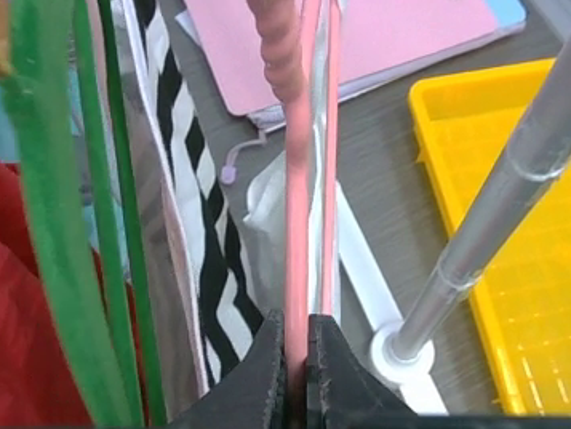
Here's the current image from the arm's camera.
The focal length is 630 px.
Along the viewing direction, how far away is the point at (511, 264)? No need to be exact. Answer: 24 inches
Depth of the point at (559, 77) from the viewer? No need to be exact. Answer: 7 inches
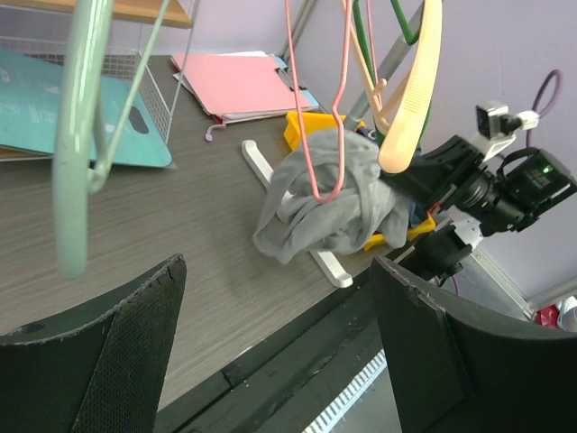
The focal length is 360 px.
Along the viewing direction, how far away is the point at (392, 301)? No need to be exact. Answer: 5 inches
Depth of the point at (450, 355) from the viewer? No need to be exact. Answer: 3 inches
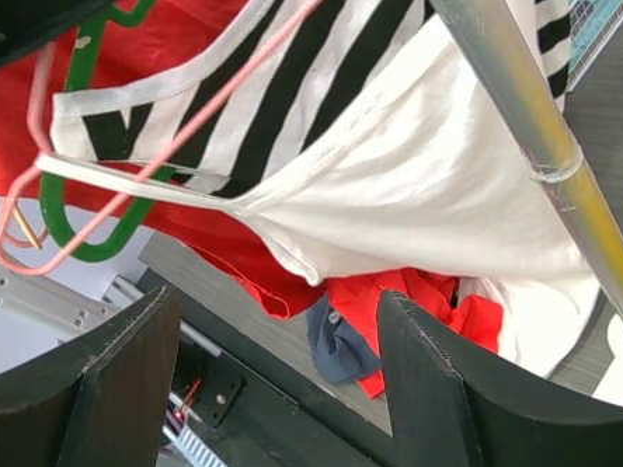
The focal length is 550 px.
Along the viewing direction, how far away is the point at (428, 298)? No need to be exact. Answer: 19 inches
Depth of the point at (383, 312) from the viewer? No need to be exact. Answer: 5 inches
